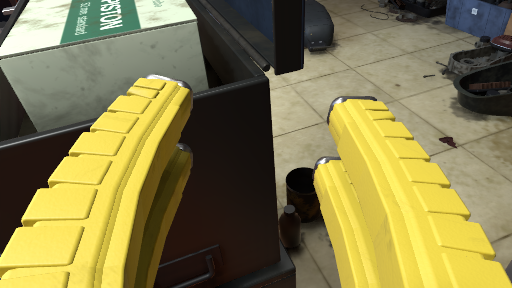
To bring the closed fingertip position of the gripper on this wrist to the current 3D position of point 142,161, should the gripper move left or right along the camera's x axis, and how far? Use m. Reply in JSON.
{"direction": "left", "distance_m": 0.031}

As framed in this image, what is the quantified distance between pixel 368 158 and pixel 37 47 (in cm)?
29.3

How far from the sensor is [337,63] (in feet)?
6.949

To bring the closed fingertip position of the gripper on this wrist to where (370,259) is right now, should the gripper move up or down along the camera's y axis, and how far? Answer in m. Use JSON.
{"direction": "down", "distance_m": 0.038}

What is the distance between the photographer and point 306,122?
1669 mm

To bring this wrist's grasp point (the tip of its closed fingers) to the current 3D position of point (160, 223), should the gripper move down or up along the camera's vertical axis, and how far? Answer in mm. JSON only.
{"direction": "down", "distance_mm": 28}

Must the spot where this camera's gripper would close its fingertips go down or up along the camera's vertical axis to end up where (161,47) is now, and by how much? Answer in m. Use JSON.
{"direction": "up", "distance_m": 0.086}

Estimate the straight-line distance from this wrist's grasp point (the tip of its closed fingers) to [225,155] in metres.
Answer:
0.188

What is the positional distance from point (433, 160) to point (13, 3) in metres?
2.906

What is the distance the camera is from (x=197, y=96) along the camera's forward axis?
288 millimetres

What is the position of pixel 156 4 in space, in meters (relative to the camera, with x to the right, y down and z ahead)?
(-0.101, -0.142, 0.358)

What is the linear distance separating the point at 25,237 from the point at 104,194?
1.7 centimetres

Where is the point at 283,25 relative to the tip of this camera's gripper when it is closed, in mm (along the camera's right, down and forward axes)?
(21, -91, 128)

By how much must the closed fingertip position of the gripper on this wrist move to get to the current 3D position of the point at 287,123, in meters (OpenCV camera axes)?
(0.149, -0.096, 1.528)

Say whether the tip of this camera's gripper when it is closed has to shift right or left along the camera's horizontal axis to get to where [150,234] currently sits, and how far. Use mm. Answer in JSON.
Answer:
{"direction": "left", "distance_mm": 34}

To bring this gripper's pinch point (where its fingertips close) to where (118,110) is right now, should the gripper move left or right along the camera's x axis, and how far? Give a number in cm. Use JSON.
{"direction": "left", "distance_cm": 4.4}

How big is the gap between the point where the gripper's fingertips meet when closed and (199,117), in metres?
0.160

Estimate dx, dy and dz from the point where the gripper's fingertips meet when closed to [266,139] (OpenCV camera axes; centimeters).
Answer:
(1.0, -0.3, 19.2)

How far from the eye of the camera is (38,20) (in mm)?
348

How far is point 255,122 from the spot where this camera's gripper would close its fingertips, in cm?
17.7
